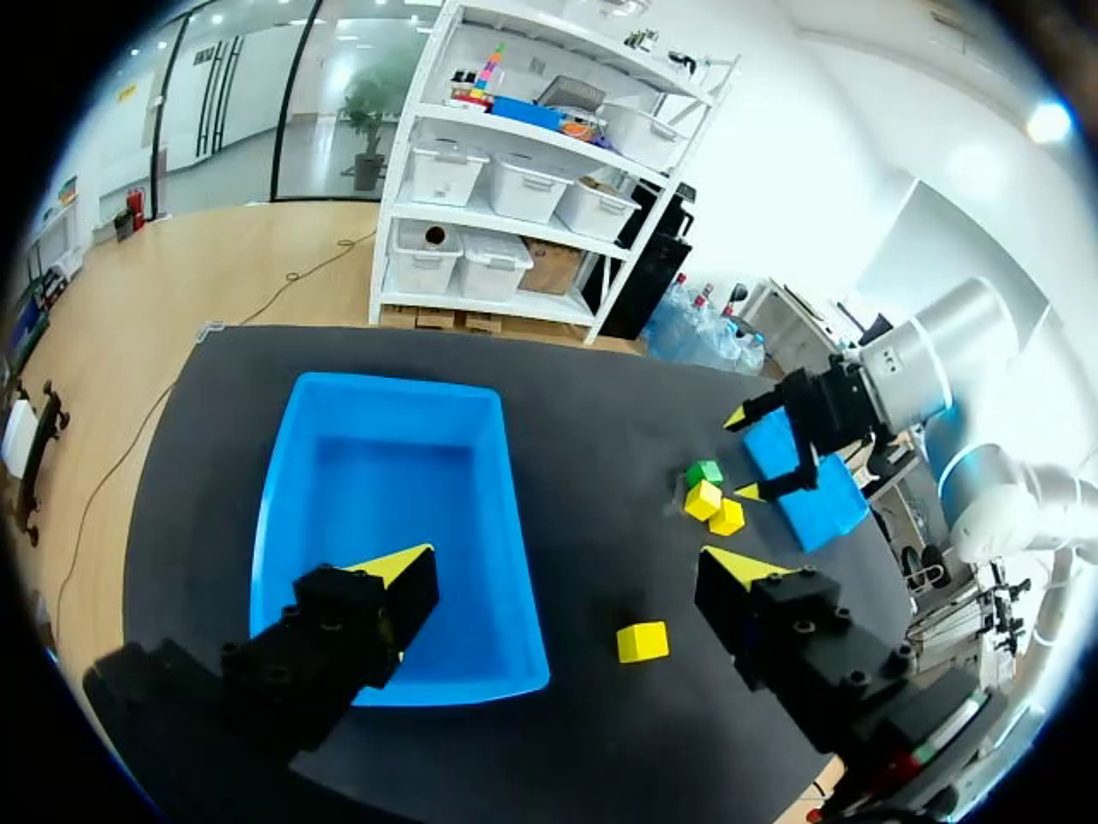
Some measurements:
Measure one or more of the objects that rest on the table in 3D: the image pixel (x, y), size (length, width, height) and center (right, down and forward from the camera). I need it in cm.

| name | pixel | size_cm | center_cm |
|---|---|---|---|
| yellow cube | [647, 641] | [3.3, 3.0, 2.9] | [7.2, 18.8, 24.3] |

